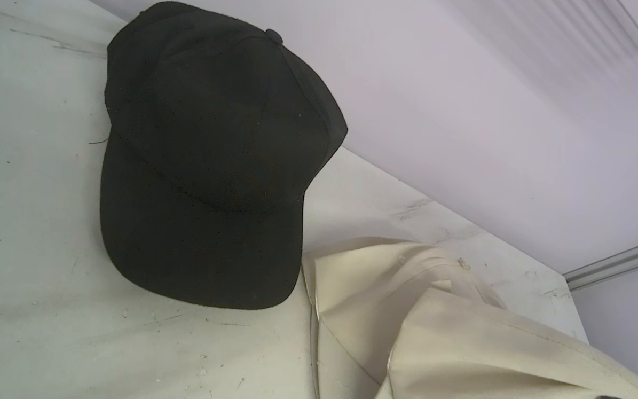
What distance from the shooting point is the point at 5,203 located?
23.9 cm

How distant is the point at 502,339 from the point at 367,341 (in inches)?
4.40

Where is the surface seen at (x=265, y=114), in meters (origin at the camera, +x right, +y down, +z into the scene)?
(-0.041, -0.059, 0.274)

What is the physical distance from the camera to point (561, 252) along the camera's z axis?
773mm

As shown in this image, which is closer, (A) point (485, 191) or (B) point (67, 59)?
(B) point (67, 59)

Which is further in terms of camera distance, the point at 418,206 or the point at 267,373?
the point at 418,206

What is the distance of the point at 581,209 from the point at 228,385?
0.68 meters

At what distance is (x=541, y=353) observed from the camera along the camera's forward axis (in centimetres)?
23.1

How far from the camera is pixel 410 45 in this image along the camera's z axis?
0.44 m

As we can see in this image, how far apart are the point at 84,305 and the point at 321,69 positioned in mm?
357

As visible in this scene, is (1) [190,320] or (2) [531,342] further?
(1) [190,320]

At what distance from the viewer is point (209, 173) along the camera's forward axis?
27.6cm

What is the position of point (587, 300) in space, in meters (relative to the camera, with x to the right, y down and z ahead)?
(0.580, 0.208, 0.796)

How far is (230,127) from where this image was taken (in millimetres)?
265

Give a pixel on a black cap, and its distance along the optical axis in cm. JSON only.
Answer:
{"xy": [210, 156], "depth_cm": 27.0}

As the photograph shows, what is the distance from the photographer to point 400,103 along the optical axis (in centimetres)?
50.0

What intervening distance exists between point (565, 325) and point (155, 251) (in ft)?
2.40

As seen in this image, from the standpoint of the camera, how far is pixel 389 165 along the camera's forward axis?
1.916ft
